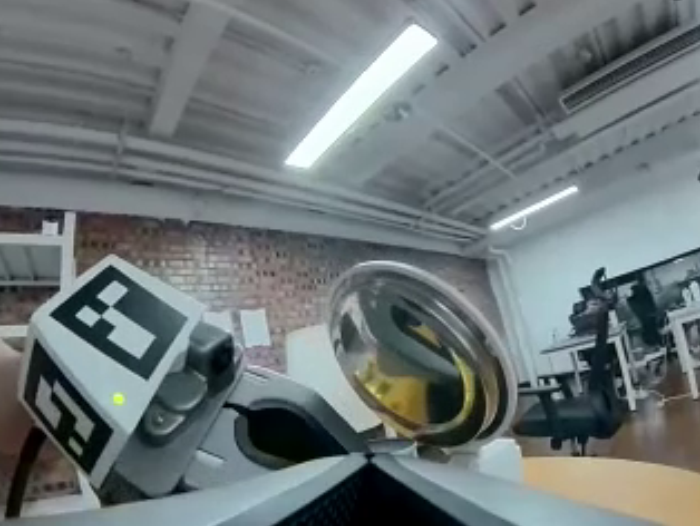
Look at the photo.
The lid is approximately 12.9 cm in width.
